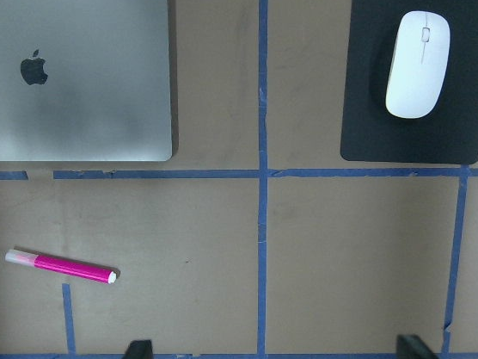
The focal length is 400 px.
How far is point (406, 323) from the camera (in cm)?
50.6
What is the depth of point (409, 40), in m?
0.422
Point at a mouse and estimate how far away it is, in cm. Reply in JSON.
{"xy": [423, 40], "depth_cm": 42.2}
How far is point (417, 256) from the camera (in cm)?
49.0
